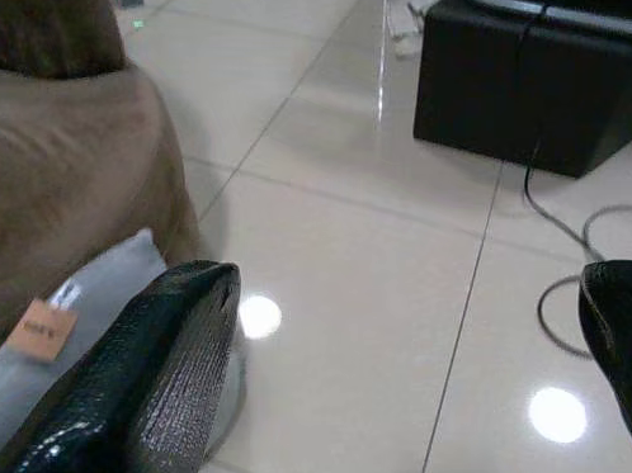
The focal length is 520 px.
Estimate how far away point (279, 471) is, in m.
0.736
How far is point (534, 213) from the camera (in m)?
1.024
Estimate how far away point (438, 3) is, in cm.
94.7
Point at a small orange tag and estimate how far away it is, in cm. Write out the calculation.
Position in the image: (39, 335)
Endpoints: (22, 318), (65, 341)
Span in pixels = √((65 − 22)² + (341 − 318)²) = 49 px
Real span ≈ 4.4 cm
Distance = focal length × real span / span in pixels = 520 × 4.4 / 49 = 46.7 cm
